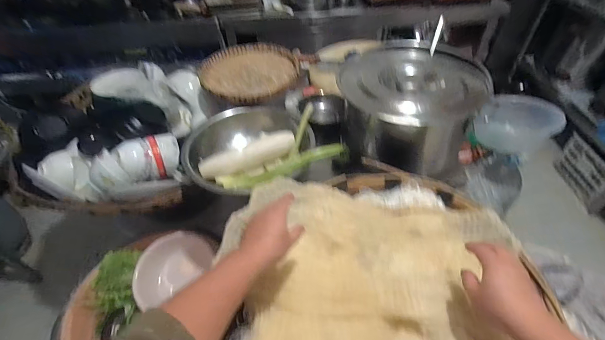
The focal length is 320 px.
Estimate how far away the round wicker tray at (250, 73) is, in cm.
96.9
